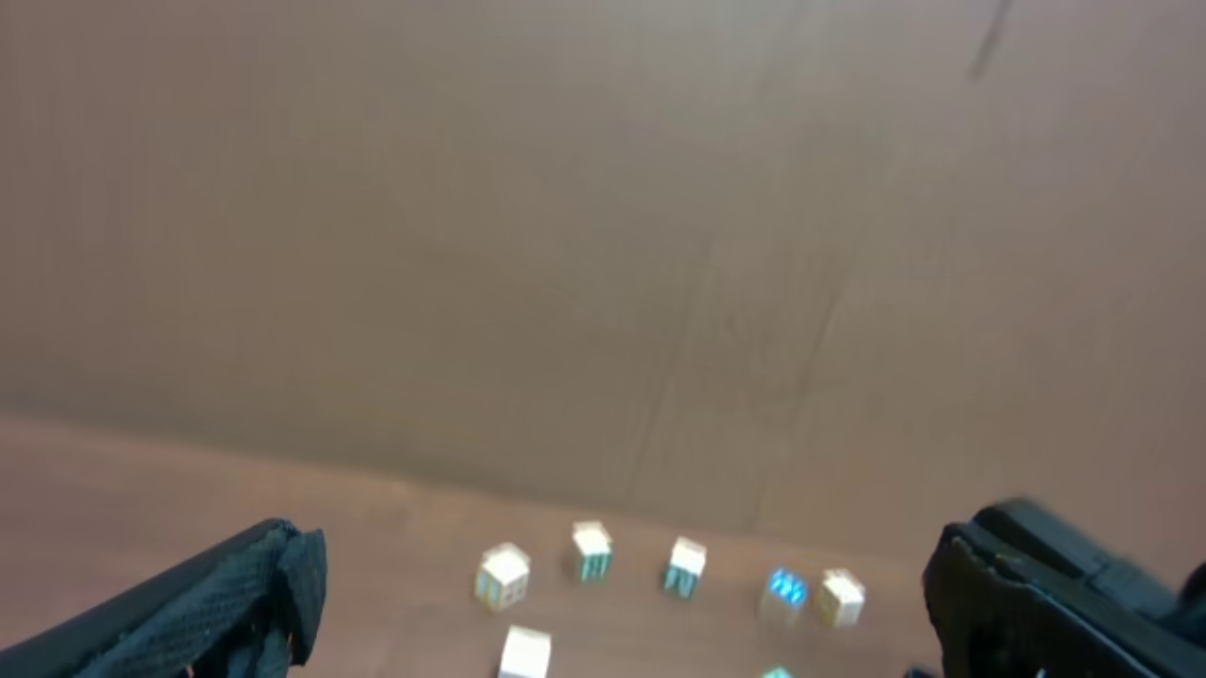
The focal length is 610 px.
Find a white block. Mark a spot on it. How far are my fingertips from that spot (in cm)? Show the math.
Where the fingertips would meet: at (599, 557), depth ≈ 9.5 cm
White block: at (839, 594), depth ≈ 56.9 cm
Forward = object depth - fingertip depth = 56.9 - 9.5 = 47.4 cm
Right of the fingertips ≈ 22.0 cm
Down from the fingertips ≈ 20.3 cm
Distance = √(forward² + right² + down²) = √(47.4² + 22.0² + 20.3²) = 56.1 cm
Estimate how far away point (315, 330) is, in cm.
59.0
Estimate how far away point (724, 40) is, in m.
0.527
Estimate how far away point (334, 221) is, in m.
0.557
